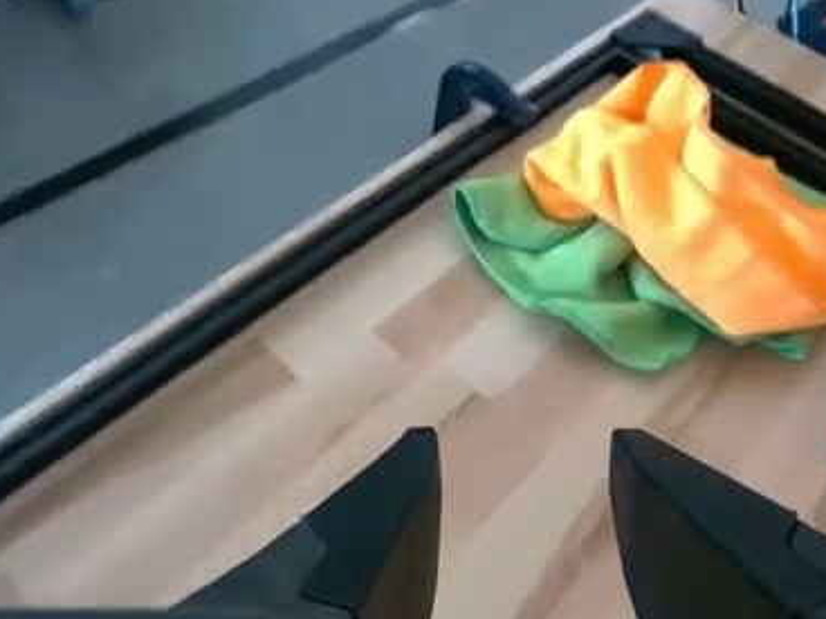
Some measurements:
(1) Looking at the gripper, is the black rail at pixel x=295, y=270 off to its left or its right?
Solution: left
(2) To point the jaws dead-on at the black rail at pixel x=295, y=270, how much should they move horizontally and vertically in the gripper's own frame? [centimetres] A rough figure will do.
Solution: 12 cm to the left, then 6 cm down
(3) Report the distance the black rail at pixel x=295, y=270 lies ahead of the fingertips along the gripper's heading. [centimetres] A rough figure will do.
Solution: 35 cm
